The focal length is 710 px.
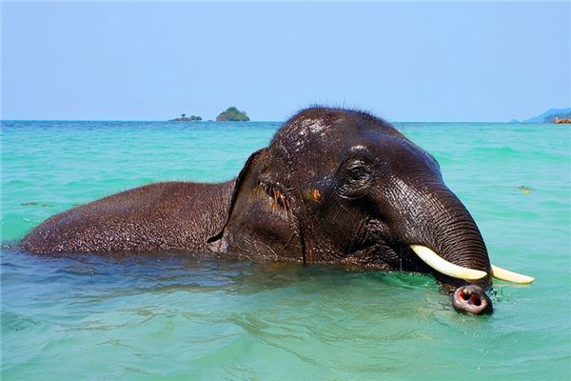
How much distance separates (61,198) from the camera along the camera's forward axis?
54.6ft

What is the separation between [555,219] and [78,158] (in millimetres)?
22921

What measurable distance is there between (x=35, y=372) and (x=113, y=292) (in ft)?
6.67

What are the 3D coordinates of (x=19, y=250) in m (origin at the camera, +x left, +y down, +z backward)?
(3.20, 0.72, -8.61)

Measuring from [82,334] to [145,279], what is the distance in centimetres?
175

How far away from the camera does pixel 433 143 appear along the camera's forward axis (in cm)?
4325

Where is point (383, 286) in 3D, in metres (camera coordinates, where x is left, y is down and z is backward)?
(-0.89, 0.87, -6.50)

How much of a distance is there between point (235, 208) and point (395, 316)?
2499mm

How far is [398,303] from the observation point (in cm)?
597

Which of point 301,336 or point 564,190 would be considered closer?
point 301,336

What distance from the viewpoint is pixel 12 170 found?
80.6 feet

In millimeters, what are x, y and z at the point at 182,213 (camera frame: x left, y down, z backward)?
(1162, 262, -8047)

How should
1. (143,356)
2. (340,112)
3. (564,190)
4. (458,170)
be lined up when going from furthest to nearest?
(458,170), (564,190), (340,112), (143,356)

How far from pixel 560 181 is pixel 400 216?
45.3ft

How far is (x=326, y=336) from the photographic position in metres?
5.14

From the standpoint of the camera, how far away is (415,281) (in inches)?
255

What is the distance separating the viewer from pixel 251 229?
736 centimetres

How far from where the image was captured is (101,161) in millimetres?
28656

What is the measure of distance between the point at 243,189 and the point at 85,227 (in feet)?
6.87

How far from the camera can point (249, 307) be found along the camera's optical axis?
597 centimetres

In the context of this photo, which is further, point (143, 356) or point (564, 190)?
point (564, 190)

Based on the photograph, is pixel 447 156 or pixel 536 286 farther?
pixel 447 156

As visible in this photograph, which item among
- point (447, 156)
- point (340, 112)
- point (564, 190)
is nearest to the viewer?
point (340, 112)
